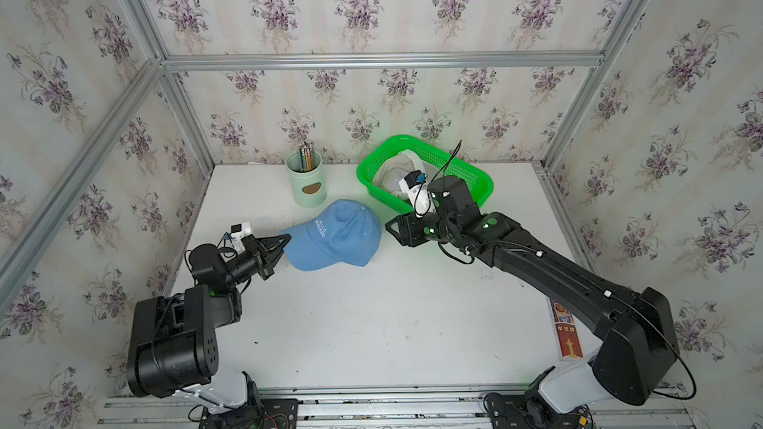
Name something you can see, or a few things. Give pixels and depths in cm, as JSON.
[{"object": "mint green pencil cup", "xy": [310, 188], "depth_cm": 103.4}, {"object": "bundle of coloured pencils", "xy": [306, 150], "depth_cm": 102.5}]
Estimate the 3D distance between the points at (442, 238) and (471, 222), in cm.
7.0
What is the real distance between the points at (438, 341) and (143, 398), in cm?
61.8
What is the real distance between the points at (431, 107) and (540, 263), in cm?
71.3
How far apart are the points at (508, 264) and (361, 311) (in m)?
0.459
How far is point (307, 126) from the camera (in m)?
1.164
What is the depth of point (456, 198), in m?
0.606
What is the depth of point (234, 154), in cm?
123.5
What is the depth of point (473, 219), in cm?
62.7
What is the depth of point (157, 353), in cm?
44.8
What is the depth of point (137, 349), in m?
0.449
